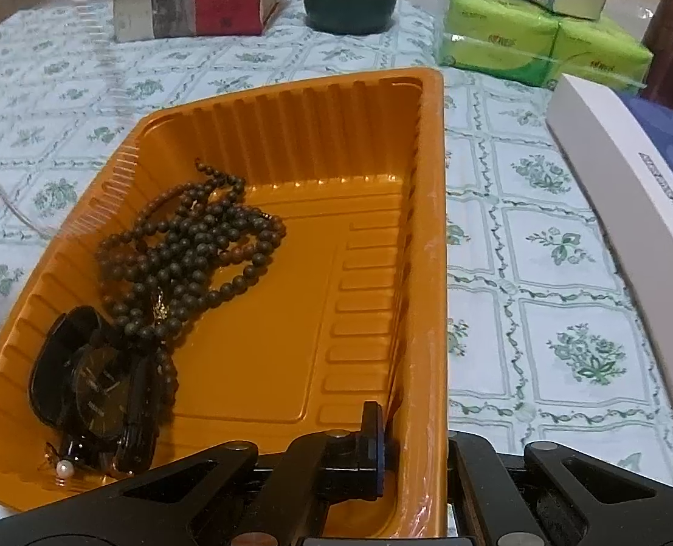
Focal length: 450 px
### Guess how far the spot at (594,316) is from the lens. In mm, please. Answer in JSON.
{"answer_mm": 252}

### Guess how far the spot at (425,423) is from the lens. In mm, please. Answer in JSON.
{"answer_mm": 98}

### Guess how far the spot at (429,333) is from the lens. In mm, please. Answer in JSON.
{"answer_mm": 116}

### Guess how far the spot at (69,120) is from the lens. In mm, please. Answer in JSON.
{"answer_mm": 382}

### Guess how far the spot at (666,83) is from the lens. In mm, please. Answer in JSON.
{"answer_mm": 442}

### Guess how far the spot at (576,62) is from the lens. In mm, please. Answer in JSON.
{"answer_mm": 431}

